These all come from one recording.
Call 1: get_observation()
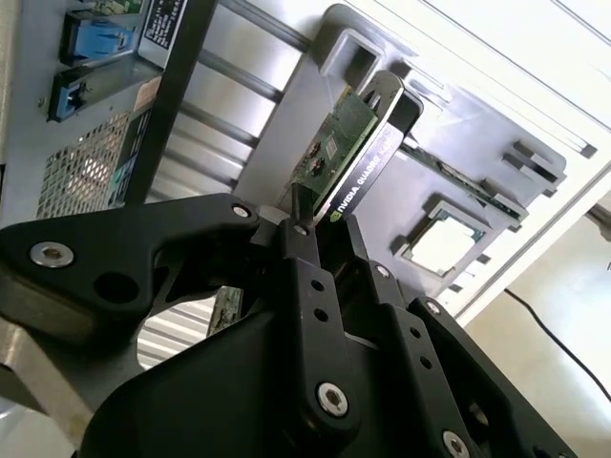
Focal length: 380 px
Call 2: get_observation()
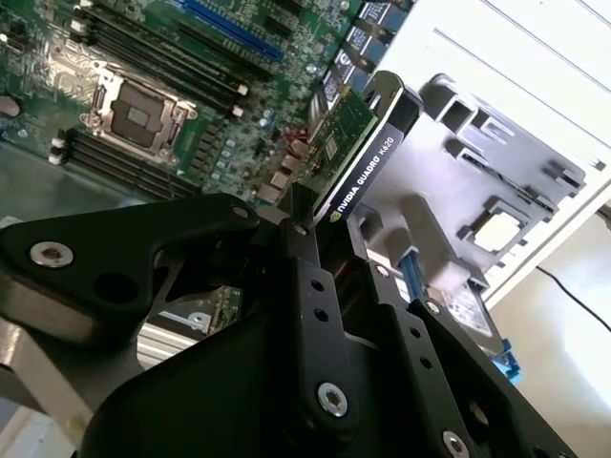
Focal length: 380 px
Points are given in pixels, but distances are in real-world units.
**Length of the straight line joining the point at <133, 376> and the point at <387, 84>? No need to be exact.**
12 centimetres

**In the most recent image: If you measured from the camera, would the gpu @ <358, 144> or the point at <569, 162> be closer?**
the gpu @ <358, 144>

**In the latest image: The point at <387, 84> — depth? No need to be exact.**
13 centimetres

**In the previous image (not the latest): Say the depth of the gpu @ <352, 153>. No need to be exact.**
13 centimetres

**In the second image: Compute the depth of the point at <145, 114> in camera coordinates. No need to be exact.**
37 centimetres

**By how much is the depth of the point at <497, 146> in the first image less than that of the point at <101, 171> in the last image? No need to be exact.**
12 centimetres

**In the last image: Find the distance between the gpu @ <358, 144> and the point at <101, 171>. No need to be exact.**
36 centimetres

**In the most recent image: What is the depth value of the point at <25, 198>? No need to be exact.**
34 centimetres

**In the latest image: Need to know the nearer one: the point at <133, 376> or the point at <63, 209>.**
the point at <133, 376>

